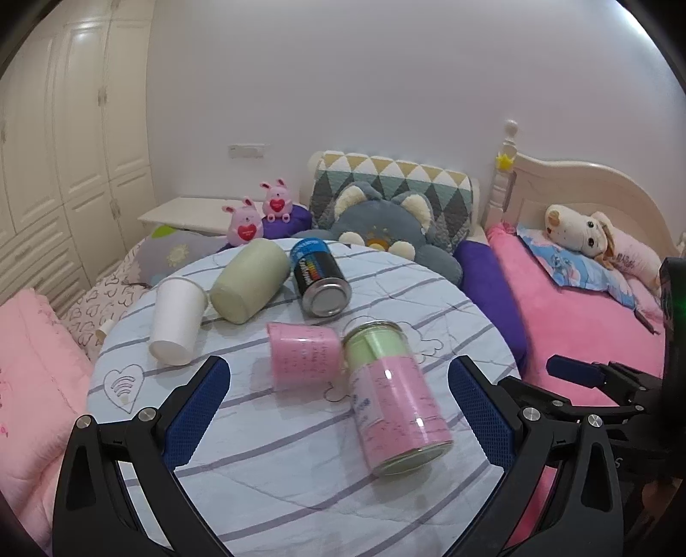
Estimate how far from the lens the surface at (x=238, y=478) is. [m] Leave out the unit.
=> 0.165
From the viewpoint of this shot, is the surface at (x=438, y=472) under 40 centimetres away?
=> yes
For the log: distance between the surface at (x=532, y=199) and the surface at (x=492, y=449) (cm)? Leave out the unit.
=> 127.5
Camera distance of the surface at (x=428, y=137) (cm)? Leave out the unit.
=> 97.9
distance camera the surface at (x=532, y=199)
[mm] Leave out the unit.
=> 919
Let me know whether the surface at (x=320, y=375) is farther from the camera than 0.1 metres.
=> yes
